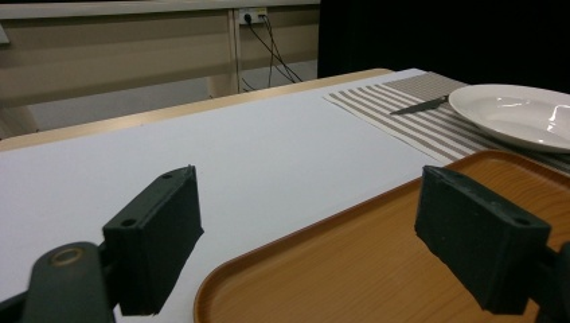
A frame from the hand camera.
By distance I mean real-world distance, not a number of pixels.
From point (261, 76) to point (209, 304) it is 164.5cm.
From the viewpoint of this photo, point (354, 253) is 23.2cm away.
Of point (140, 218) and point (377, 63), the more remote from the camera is point (377, 63).
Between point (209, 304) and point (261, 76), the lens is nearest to point (209, 304).
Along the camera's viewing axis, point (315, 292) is 20.5cm out.
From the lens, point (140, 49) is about 138.9cm away.
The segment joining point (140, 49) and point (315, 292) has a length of 152.0cm.
